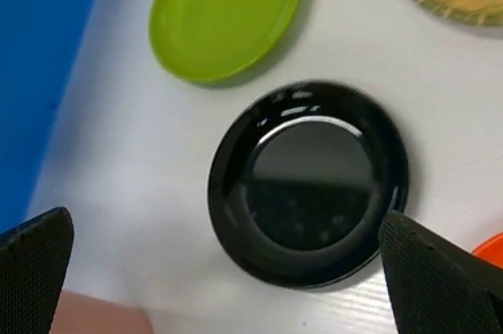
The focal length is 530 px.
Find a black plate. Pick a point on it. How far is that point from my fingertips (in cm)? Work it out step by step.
Where the fingertips would meet: pixel (223, 222), depth ~ 14.9 cm
Black plate: pixel (308, 173), depth ~ 37.9 cm
Ahead = object depth - fingertip depth = 37.9 - 14.9 = 23.0 cm
Right of the fingertips ~ 5.2 cm
Down from the fingertips ~ -0.6 cm
Total distance = sqrt(ahead**2 + right**2 + down**2) = sqrt(23.0**2 + 5.2**2 + (-0.6)**2) = 23.6 cm
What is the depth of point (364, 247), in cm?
33.3
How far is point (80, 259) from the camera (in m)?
0.464
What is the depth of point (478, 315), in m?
0.086
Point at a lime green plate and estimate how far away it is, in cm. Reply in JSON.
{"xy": [225, 4], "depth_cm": 46.3}
